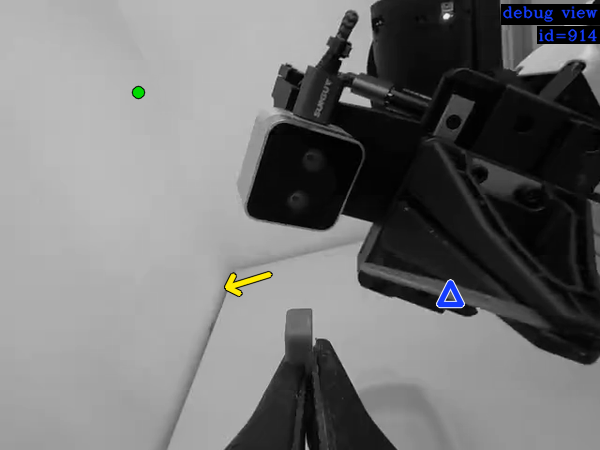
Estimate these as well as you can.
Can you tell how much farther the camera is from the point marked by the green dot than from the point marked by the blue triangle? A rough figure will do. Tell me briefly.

67 cm behind.

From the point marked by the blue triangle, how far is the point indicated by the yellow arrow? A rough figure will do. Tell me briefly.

Roughly 90 cm in a straight line.

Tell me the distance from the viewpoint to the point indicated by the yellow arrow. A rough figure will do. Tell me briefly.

I'd say 95 cm.

